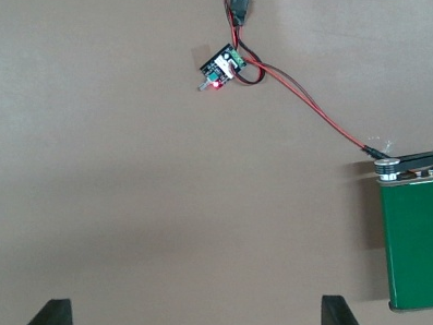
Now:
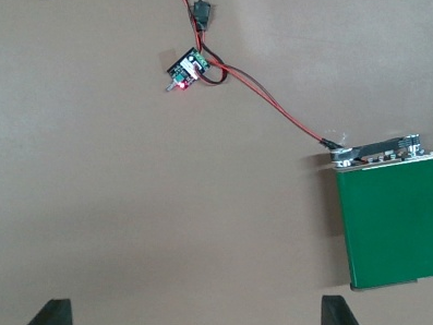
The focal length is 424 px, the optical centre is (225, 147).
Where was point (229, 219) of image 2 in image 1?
[261, 227]
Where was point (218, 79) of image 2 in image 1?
[255, 78]
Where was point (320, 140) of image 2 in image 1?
[362, 147]
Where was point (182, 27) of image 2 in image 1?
[218, 22]
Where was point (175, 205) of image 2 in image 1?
[204, 210]
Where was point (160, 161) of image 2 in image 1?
[190, 164]
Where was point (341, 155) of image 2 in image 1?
[388, 168]
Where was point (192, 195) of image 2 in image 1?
[223, 201]
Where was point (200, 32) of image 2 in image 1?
[236, 27]
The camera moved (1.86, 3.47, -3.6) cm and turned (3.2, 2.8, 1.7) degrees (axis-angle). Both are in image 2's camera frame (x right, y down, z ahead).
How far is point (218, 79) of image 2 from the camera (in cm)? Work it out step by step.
Same point in image 1: (255, 78)
Lens distortion: small
Without the rotation = (255, 78) rotated by (-3.2, -2.8, -1.7) degrees = (232, 102)
Shift in y = 102 - 79 = 23 px
Pixels from centre = 102 - 147 = -45 px
Depth = (focal length · move down - pixels from centre · move ahead) / shift = (424 · 3.47 - (-45) · (-3.6)) / 23 = (1471.28 - 162) / 23 = 1309.28 / 23 = 56.9 cm
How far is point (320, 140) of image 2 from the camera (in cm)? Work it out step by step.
Same point in image 1: (362, 147)
Lens distortion: small
Without the rotation = (362, 147) rotated by (-3.2, -2.8, -1.7) degrees = (340, 167)
Shift in y = 167 - 140 = 27 px
Pixels from centre = 167 - 147 = 20 px
Depth = (focal length · move down - pixels from centre · move ahead) / shift = (424 · 3.47 - 20 · (-3.6)) / 27 = (1471.28 - (-72)) / 27 = 1543.28 / 27 = 57.2 cm
